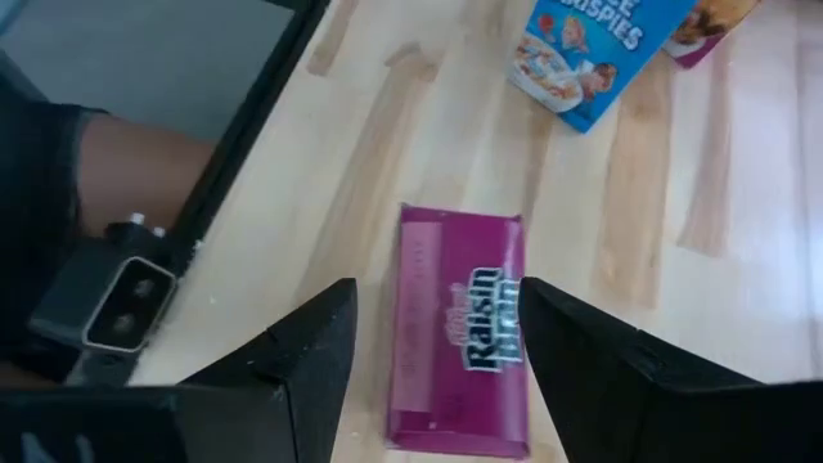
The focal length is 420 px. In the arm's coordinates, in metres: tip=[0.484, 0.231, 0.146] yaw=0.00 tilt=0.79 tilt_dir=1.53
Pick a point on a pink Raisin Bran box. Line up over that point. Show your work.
Pink Raisin Bran box: pixel (458, 409)
Spot straight below the gripper: (443, 311)
Error right in the picture: about 0.003 m
Error up in the picture: about -0.026 m
Picture right, in the arm's axes = (cos(yaw), sin(yaw)) = (cos(0.00), sin(0.00)) = (1.000, 0.000)
Picture up, in the arm's axes = (-sin(yaw), cos(yaw)) = (0.000, 1.000)
Move = error right * picture right + error up * picture up = 0.003 * (1.000, 0.000) + (-0.026) * (0.000, 1.000) = (0.003, -0.026) m
New position = tip + move = (0.484, 0.231) + (0.003, -0.026) = (0.487, 0.205) m
Distance to move = sqrt(0.003^2 + (-0.026)^2) = 0.026 m
Lined up already (within 0.02 m)? 0.026 >= 0.02, so no
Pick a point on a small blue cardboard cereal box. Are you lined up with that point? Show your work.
Small blue cardboard cereal box: pixel (593, 39)
Spot straight below the gripper: (443, 311)
Error right in the picture: about 0.097 m
Error up in the picture: about 0.171 m
Picture right, in the arm's axes = (cos(yaw), sin(yaw)) = (cos(0.00), sin(0.00)) = (1.000, 0.000)
Picture up, in the arm's axes = (-sin(yaw), cos(yaw)) = (0.000, 1.000)
Move = error right * picture right + error up * picture up = 0.097 * (1.000, 0.000) + 0.171 * (0.000, 1.000) = (0.097, 0.171) m
New position = tip + move = (0.484, 0.231) + (0.097, 0.171) = (0.581, 0.402) m
Distance to move = sqrt(0.097^2 + 0.171^2) = 0.197 m
Lined up (within 0.02 m)? 0.197 >= 0.02, so no
